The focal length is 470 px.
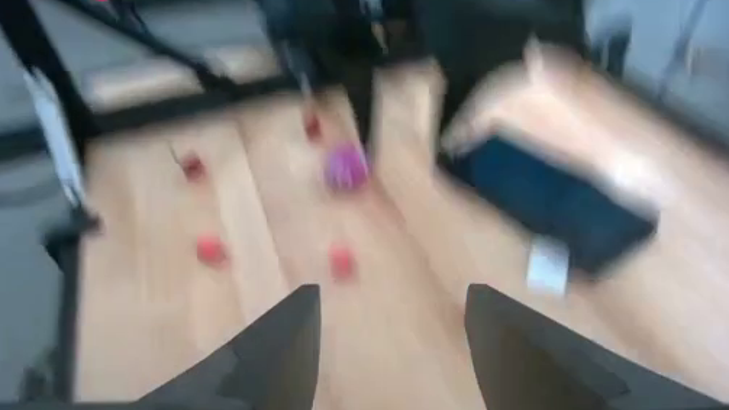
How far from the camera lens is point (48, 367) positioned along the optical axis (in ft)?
1.321

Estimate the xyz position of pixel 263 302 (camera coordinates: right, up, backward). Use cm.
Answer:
(-9.7, -9.2, -44.4)

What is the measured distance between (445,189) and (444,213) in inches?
1.62

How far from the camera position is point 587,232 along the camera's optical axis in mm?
456

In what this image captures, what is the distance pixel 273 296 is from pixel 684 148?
20.64 inches

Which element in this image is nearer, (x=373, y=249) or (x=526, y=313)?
(x=526, y=313)

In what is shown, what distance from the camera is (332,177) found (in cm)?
53.6

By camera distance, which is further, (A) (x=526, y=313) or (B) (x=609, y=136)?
(B) (x=609, y=136)

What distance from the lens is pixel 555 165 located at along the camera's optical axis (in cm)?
54.8

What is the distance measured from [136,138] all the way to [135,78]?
163 mm

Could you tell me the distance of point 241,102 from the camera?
688 millimetres

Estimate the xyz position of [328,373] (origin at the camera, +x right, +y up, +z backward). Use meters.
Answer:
(-0.031, -0.141, -0.391)

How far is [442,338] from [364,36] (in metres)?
0.262

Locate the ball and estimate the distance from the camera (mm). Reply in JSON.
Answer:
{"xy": [347, 165], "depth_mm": 534}

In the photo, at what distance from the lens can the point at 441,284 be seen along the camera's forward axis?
0.453m

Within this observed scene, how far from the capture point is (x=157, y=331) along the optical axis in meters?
0.426

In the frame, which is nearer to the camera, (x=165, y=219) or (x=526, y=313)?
(x=526, y=313)

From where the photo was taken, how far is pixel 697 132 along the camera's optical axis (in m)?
0.584
